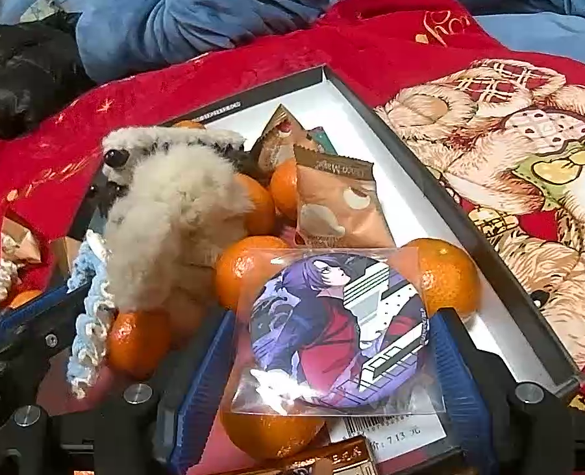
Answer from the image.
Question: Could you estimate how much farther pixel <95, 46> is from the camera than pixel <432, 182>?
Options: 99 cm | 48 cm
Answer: 48 cm

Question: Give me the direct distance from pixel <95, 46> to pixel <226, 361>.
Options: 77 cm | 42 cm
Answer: 77 cm

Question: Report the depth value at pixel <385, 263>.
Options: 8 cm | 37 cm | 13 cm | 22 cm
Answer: 13 cm

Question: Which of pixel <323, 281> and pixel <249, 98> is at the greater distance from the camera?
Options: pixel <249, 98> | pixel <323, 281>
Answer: pixel <249, 98>

